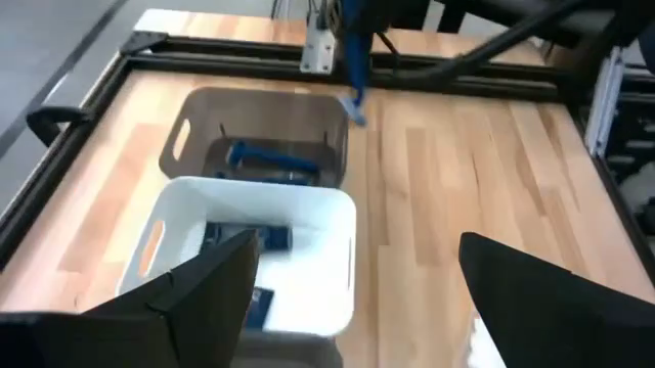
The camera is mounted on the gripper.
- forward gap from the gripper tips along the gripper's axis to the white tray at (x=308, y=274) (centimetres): 21
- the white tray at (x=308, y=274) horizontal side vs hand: left
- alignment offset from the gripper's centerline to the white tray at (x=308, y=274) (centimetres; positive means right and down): [-3, 16]
